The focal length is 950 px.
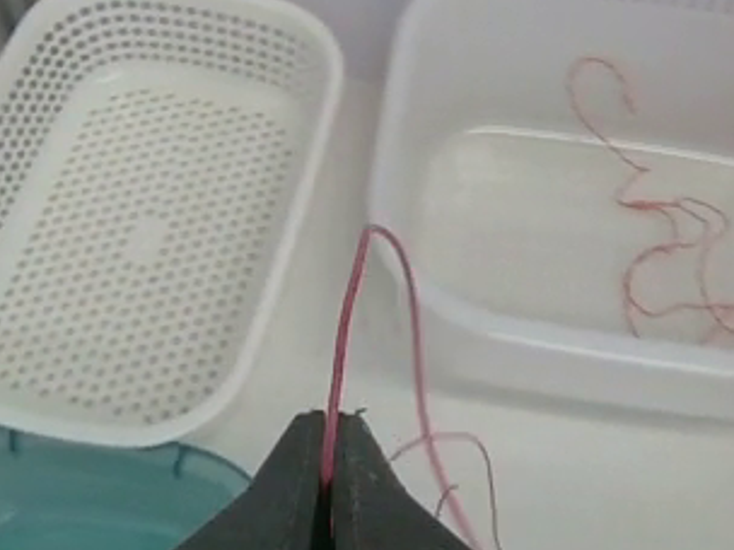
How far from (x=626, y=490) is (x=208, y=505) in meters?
0.273

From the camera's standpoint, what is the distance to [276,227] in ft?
2.204

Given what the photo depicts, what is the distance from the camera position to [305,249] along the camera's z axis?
0.701 meters

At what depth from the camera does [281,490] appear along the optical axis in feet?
0.344

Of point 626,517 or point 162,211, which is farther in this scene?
point 162,211

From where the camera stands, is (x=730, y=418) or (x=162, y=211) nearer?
(x=730, y=418)

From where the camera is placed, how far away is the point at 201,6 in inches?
28.38

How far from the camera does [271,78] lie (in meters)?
0.739

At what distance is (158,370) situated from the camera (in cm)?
63.9

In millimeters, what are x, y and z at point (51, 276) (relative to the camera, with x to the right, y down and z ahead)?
(-228, 1, 679)

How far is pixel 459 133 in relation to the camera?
0.732 metres

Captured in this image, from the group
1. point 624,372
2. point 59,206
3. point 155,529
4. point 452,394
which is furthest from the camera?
point 59,206

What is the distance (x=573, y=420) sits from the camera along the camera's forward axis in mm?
641

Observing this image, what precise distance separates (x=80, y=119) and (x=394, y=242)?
1.088 ft

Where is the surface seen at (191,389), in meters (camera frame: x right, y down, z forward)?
(-0.118, 0.077, 0.631)

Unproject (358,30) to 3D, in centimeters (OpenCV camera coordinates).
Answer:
(-0.7, -18.8, 73.9)

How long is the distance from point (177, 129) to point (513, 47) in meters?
0.263

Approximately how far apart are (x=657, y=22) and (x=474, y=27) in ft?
0.410

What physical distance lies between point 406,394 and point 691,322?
0.679ft

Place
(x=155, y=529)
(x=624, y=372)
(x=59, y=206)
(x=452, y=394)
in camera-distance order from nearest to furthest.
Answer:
(x=624, y=372), (x=155, y=529), (x=452, y=394), (x=59, y=206)

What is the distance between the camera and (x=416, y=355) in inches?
25.67

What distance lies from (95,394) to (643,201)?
1.383 ft

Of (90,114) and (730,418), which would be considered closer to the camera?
(730,418)
